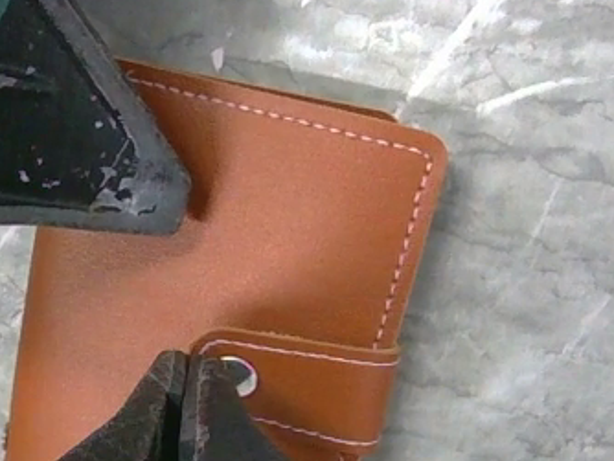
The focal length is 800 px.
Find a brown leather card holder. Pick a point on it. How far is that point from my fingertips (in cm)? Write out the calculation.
Where the fingertips would meet: pixel (193, 377), depth ≈ 14.9 cm
Brown leather card holder: pixel (271, 289), depth ≈ 15.6 cm
Ahead = object depth - fingertip depth = 15.6 - 14.9 = 0.7 cm
Right of the fingertips ≈ 1.5 cm
Down from the fingertips ≈ -1.6 cm
Straight-line distance = √(ahead² + right² + down²) = √(0.7² + 1.5² + (-1.6)²) = 2.3 cm
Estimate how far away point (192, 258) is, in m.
0.160
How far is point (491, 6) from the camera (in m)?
0.149
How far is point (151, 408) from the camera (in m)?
0.115
